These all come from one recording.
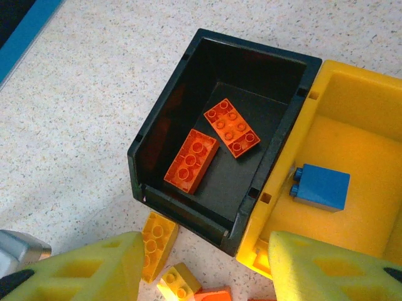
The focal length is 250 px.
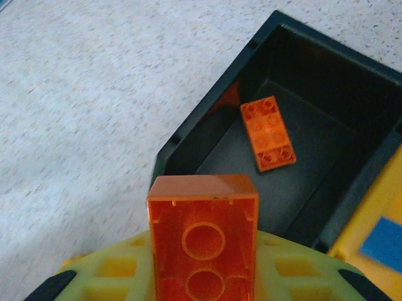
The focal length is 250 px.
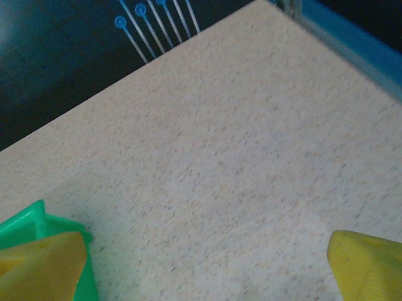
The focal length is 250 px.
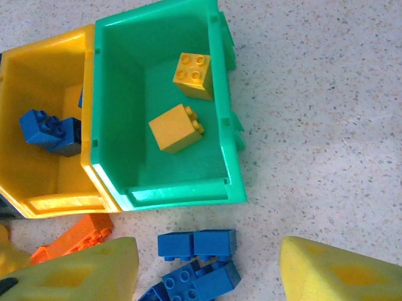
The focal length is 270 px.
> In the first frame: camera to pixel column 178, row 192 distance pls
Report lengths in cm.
The depth of pixel column 178, row 192 is 26.8 cm.
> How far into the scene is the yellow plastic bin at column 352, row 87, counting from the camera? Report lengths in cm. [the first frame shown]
The camera sees the yellow plastic bin at column 352, row 87 at a depth of 19.7 cm.
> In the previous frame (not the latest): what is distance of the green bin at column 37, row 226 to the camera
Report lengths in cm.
In camera coordinates, the green bin at column 37, row 226 has a depth of 25.7 cm.
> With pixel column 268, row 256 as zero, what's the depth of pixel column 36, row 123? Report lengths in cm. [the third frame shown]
Pixel column 36, row 123 sits deeper in the scene than pixel column 268, row 256, by 21.2 cm.
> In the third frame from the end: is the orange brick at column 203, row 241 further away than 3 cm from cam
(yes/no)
yes
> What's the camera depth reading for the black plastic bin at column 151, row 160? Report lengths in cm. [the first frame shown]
The distance from the camera to the black plastic bin at column 151, row 160 is 24.6 cm.
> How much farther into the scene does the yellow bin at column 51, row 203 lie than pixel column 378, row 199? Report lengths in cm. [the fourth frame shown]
The extra depth of the yellow bin at column 51, row 203 over pixel column 378, row 199 is 5.3 cm.
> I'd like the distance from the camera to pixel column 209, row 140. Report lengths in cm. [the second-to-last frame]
From where the picture was taken, pixel column 209, row 140 is about 33.5 cm away.
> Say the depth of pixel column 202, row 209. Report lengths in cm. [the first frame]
The z-distance from the camera to pixel column 202, row 209 is 25.7 cm.
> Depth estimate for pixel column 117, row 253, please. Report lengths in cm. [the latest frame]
Along the camera's viewing axis, pixel column 117, row 253 is 7.6 cm out.
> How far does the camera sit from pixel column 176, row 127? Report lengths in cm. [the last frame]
Along the camera's viewing axis, pixel column 176, row 127 is 25.2 cm out.
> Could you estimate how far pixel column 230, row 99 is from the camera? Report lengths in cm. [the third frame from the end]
Relative to the camera, pixel column 230, row 99 sits at a depth of 19.5 cm.
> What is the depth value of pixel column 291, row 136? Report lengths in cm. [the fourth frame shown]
Pixel column 291, row 136 appears at a camera distance of 25.2 cm.
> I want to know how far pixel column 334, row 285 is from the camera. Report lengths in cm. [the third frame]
Along the camera's viewing axis, pixel column 334, row 285 is 22.1 cm out.
